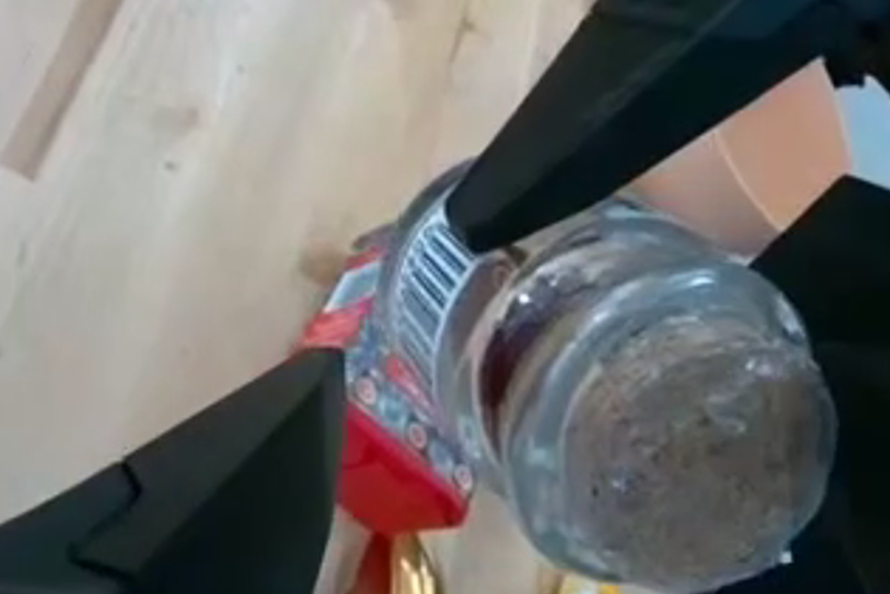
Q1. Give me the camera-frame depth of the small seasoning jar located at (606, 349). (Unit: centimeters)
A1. 9.0 cm.

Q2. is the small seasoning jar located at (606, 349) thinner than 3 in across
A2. Yes.

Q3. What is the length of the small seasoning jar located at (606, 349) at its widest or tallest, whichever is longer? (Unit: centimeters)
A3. 6.3 cm.

